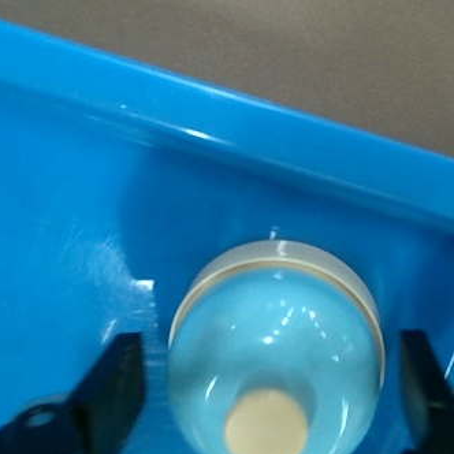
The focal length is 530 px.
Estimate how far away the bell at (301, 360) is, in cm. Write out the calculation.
Physical size ~ 5.7 cm
Edges: (168, 360), (384, 360)
Apparent size = 384 - 168 = 216 px
Depth = focal length * physical size / apparent size = 530 * 5.7 / 216 = 14.0 cm
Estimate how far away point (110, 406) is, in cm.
12.7
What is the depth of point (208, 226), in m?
0.161
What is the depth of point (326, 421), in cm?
13.0
